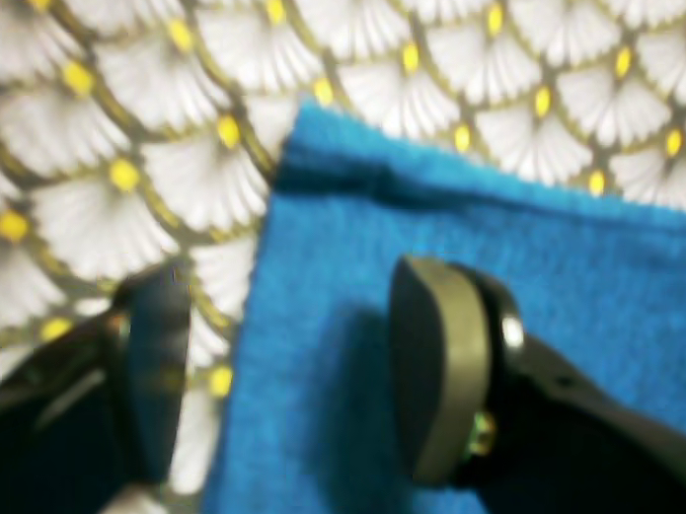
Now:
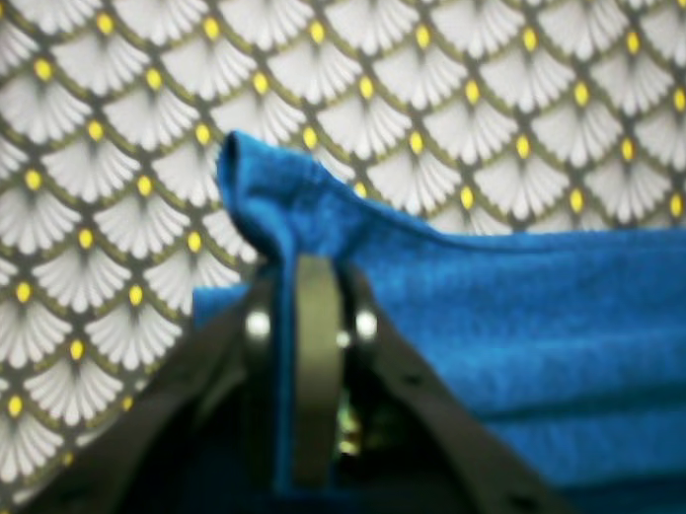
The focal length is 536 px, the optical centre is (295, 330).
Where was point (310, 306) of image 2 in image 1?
moved
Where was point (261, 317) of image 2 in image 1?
moved
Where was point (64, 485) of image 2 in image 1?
on the gripper
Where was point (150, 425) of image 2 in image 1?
on the gripper
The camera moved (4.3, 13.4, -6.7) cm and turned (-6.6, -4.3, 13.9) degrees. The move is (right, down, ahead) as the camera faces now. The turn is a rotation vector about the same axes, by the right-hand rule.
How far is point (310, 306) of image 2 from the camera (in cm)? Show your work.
In image 1: it moved, so can't triangulate
Estimated depth ~ 9.9 cm
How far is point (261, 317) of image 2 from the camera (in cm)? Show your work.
In image 1: it moved, so can't triangulate
Estimated depth ~ 10.0 cm
